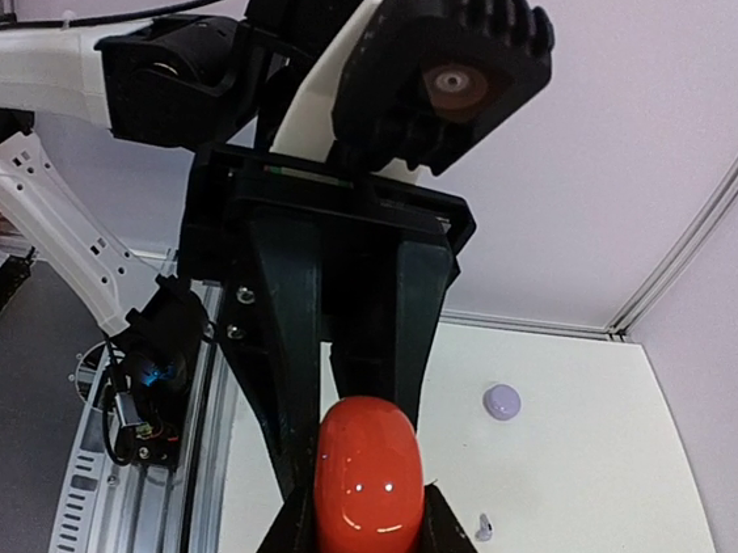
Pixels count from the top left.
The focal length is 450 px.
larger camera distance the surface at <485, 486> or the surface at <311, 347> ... the surface at <485, 486>
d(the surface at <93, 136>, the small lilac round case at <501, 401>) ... 62.9 centimetres
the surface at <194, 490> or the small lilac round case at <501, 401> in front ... the surface at <194, 490>
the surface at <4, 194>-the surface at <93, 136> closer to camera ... the surface at <4, 194>
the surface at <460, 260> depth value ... 65.4 centimetres
